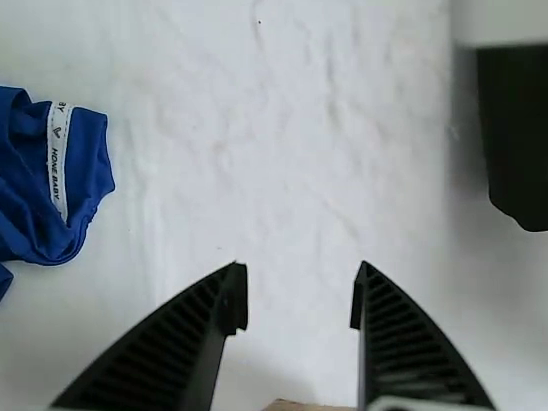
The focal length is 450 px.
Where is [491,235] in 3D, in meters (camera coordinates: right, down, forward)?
(0.122, 0.017, 0.256)

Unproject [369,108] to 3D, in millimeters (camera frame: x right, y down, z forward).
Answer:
(51, -52, 244)

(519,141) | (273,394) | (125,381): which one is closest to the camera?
(125,381)

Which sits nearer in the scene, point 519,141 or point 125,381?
point 125,381

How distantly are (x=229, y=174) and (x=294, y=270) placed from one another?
6.8cm

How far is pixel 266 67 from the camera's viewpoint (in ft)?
0.79

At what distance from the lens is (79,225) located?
236 mm

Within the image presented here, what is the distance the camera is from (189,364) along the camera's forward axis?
0.09 meters

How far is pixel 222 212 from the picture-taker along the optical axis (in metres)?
0.26

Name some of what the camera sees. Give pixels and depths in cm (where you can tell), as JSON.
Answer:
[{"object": "blue shirt", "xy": [9, 193], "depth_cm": 22.9}, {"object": "green shirt", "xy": [537, 133]}]

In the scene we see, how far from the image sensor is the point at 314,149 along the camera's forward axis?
24.9 centimetres

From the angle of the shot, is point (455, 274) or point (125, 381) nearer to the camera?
point (125, 381)

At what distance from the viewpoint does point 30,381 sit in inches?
11.12

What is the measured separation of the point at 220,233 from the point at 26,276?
120mm

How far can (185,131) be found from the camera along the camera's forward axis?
249 millimetres

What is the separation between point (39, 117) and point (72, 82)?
2.6 cm

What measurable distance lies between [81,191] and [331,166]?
0.14m

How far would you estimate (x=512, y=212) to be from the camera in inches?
8.98
